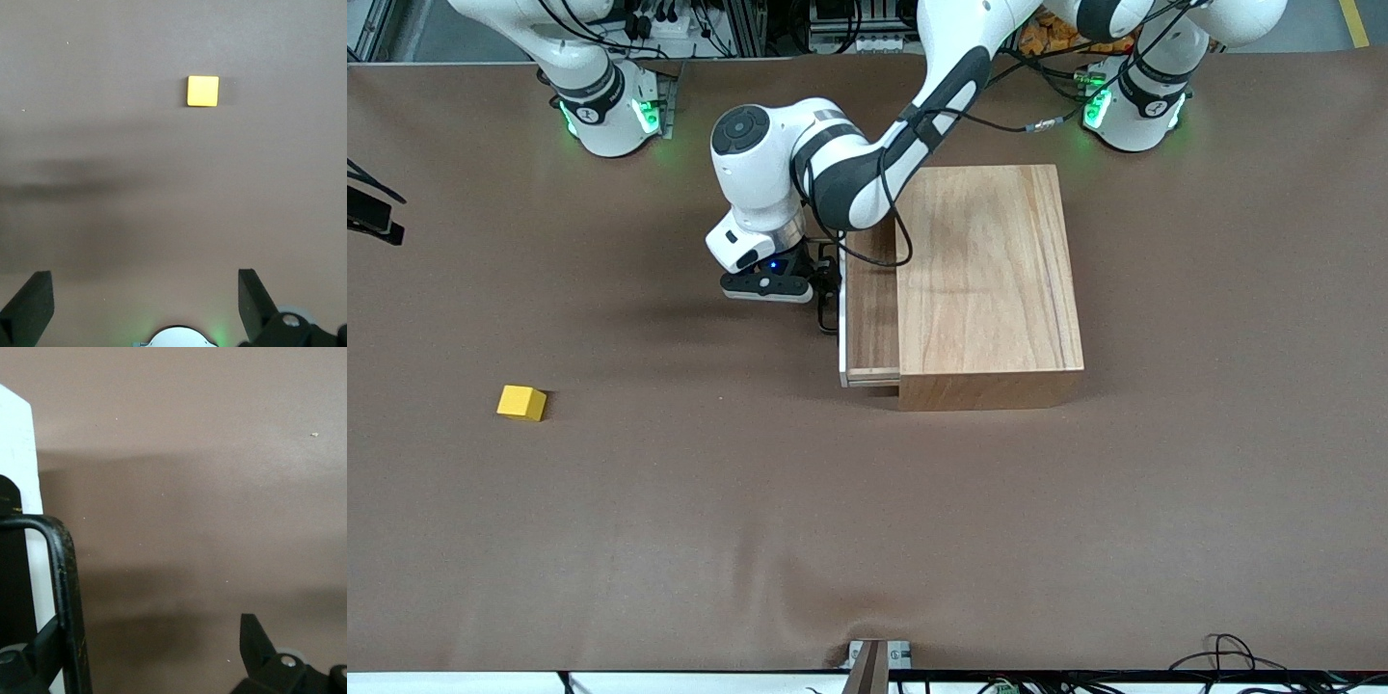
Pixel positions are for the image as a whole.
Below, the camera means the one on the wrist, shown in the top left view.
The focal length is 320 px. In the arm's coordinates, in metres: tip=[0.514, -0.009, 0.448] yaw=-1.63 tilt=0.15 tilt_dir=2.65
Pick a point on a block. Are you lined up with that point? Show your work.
Block: at (203, 90)
Where the gripper would land: (173, 132)
Offset right in the image ≈ 0.053 m
Offset up in the image ≈ 0.077 m
Image right, in the arm's axes = (cos(yaw), sin(yaw)) = (cos(-1.63), sin(-1.63)) = (-0.059, -0.998)
Image up, in the arm's axes = (-sin(yaw), cos(yaw)) = (0.998, -0.059)
Move = offset right * image right + offset up * image up = 0.053 * (-0.059, -0.998) + 0.077 * (0.998, -0.059) = (0.074, -0.057) m
Target = tip + move = (0.514, -0.009) + (0.074, -0.057) = (0.588, -0.066) m
Distance to move = sqrt(0.074^2 + (-0.057)^2) = 0.093 m
Lined up (within 0.02 m)? 0.093 >= 0.02, so no
